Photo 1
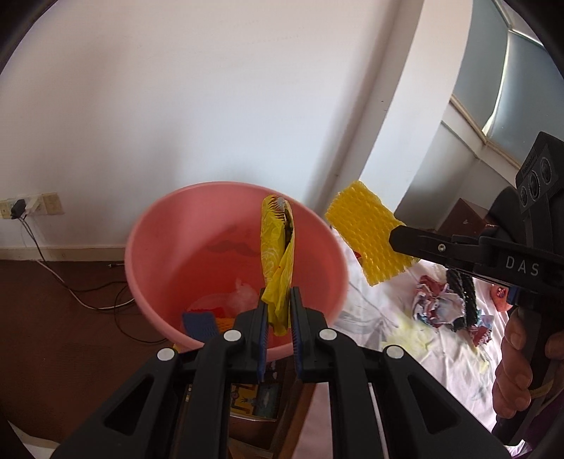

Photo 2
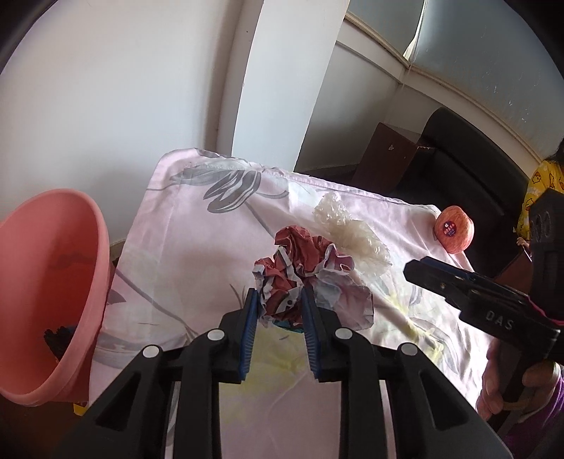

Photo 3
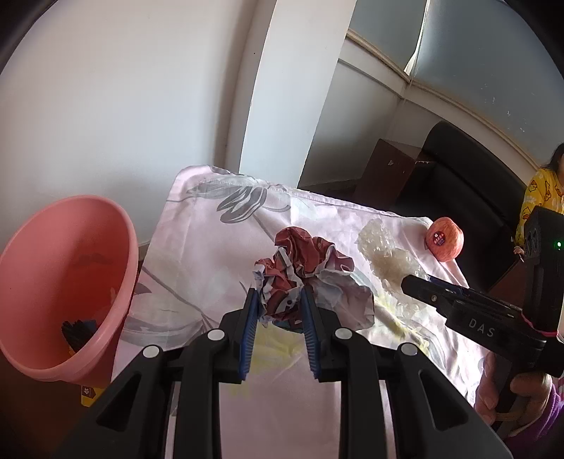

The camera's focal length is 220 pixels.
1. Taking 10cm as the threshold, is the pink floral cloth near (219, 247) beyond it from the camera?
Yes.
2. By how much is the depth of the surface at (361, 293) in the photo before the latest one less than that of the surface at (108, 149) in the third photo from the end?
30.7cm.
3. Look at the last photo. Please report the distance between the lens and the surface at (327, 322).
8.9cm.
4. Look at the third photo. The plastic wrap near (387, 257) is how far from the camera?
19.5cm.
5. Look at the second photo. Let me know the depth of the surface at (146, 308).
13.4cm.
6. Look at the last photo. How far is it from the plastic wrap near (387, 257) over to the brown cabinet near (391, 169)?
68.4cm.
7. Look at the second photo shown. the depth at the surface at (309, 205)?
27.1cm.
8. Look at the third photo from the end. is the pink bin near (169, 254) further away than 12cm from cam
Yes.
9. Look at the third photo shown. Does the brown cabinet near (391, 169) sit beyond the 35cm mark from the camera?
Yes.
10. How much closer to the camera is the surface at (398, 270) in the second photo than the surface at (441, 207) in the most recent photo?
66.8cm.
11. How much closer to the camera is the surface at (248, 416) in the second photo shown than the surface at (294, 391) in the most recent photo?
3.9cm.
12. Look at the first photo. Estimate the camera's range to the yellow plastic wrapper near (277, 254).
12.3cm.
